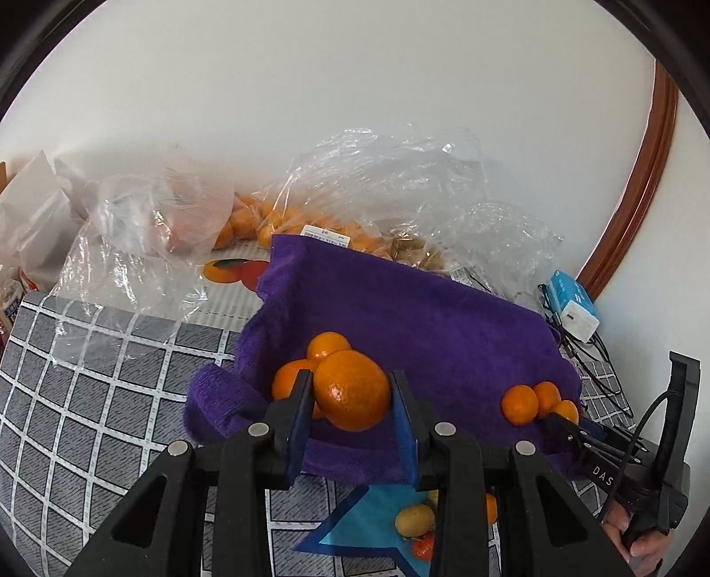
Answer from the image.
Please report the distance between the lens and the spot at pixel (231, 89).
Roughly 0.250 m

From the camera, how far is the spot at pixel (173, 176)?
Roughly 0.238 m

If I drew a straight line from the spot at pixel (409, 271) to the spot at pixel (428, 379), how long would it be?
Roughly 0.120 m

